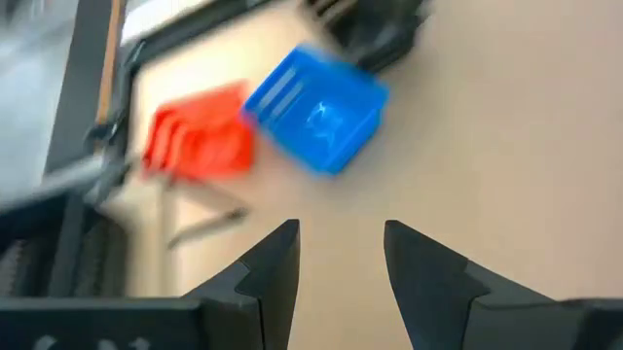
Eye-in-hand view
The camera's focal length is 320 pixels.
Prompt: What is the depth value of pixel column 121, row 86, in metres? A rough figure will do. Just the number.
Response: 0.58

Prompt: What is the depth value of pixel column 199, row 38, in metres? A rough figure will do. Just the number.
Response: 0.57

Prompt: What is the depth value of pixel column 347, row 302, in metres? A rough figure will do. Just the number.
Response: 0.33

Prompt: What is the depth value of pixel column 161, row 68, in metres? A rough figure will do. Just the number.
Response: 0.58

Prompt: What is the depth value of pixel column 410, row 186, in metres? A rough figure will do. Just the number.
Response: 0.35

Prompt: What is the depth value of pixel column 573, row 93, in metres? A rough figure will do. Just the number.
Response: 0.33

